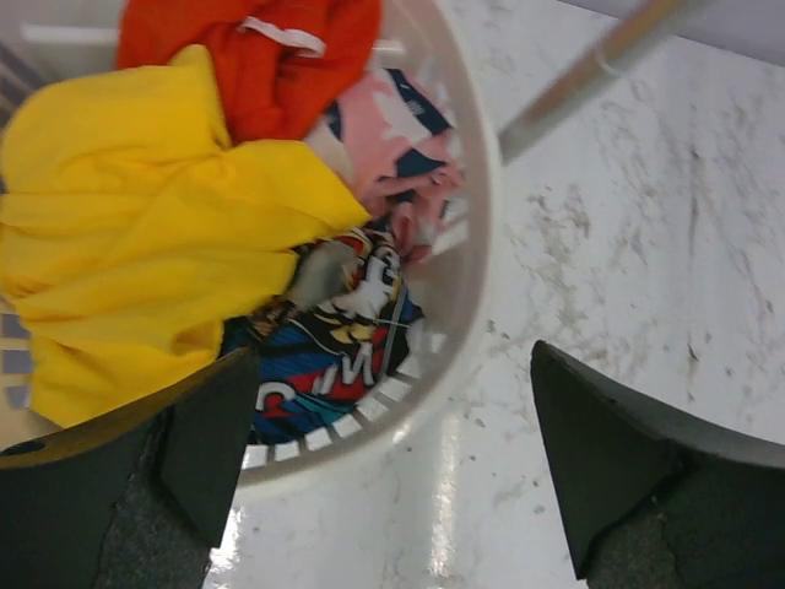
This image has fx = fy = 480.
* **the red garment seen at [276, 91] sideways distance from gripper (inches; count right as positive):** -3.4
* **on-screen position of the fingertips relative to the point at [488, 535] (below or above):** above
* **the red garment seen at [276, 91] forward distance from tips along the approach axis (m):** 0.253
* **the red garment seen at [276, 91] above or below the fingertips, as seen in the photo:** above
